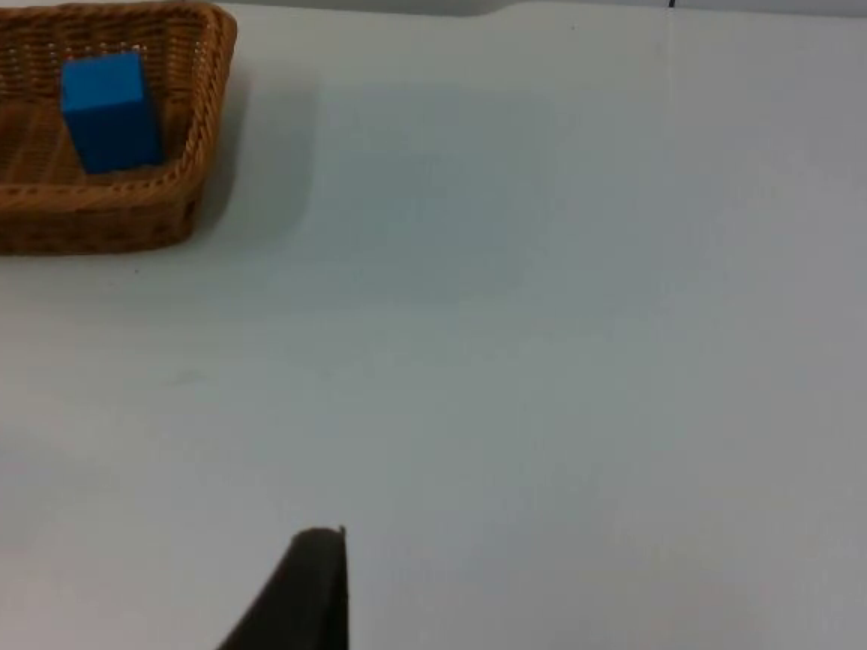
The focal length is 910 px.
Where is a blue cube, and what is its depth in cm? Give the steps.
Pixel: (108, 111)
Endpoints: (100, 57), (118, 170)
Span in pixels = √((118 - 100)² + (170 - 57)²) = 114 px
Physical span ≈ 6.9 cm
Distance = focal length · physical span / span in pixels = 910 · 6.9 / 114 = 55.1 cm
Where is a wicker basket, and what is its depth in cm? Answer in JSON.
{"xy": [29, 198], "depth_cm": 49.8}
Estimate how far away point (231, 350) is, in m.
0.506
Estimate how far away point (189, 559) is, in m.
0.427
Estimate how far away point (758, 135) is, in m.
0.605
